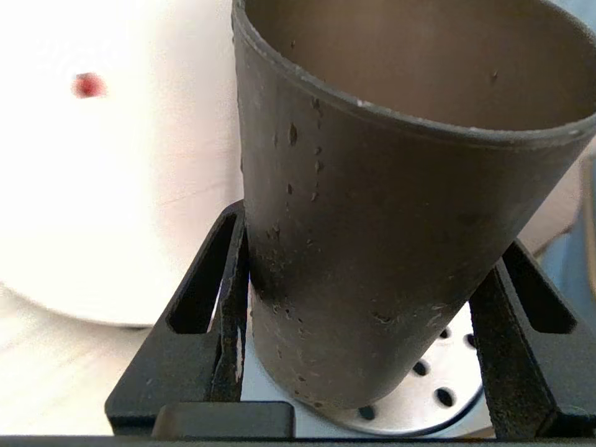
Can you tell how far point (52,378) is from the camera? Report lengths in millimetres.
198 millimeters
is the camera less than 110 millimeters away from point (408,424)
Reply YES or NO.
NO
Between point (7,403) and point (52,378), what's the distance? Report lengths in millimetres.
19 millimeters
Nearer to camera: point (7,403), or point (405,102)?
point (405,102)
